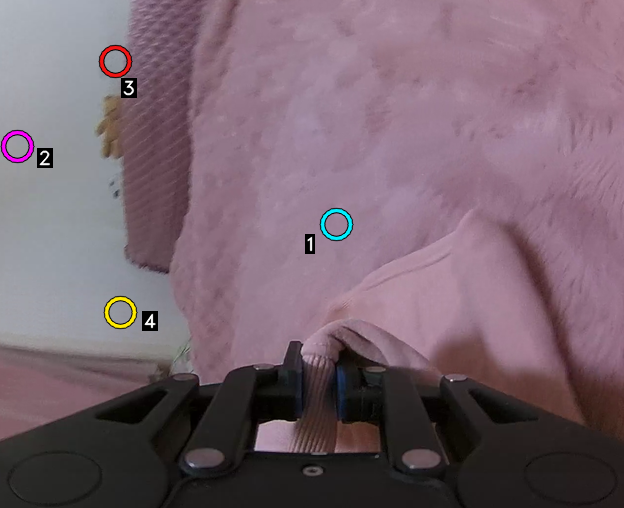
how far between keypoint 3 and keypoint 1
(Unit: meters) About 1.37 m
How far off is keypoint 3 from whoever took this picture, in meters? About 1.20 m
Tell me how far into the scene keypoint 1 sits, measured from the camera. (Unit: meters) About 0.44 m
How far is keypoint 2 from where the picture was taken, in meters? About 1.24 m
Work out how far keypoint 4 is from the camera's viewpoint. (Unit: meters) About 1.60 m
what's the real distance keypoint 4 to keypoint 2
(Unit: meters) About 0.98 m
